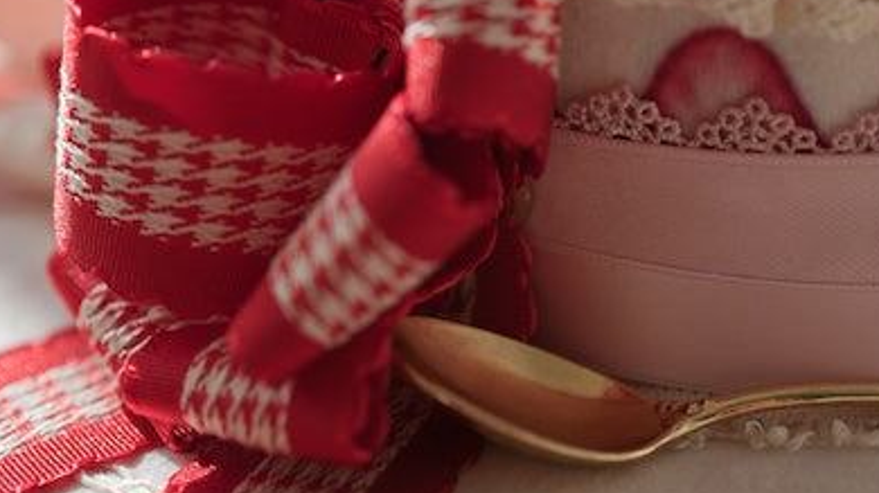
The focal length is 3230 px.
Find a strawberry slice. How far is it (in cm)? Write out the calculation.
Pixel: (722, 79)
Edge pixels: (654, 75), (792, 84)
Span in pixels = √((792 - 654)² + (84 - 75)²) = 138 px
Physical span ≈ 1.6 cm
Depth = focal length · physical span / span in pixels = 3230 · 1.6 / 138 = 37.4 cm
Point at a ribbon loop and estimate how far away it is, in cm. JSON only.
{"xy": [296, 106], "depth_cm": 38.5}
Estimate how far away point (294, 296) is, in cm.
37.4
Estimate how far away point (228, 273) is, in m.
0.395
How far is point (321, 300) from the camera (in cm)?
37.3
